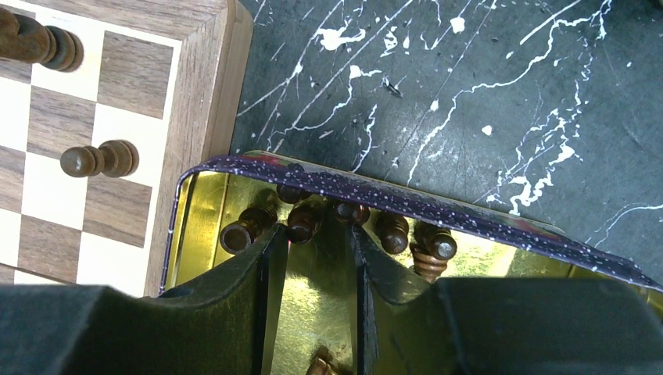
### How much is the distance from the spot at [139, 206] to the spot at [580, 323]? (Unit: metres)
Roughly 0.162 m.

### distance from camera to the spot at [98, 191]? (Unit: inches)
Roughly 6.0 in.

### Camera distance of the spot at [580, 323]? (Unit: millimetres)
Roughly 32 mm.

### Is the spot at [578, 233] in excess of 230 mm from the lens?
No.

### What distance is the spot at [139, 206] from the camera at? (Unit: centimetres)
Roughly 15.1 cm.

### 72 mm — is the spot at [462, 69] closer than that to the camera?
No.

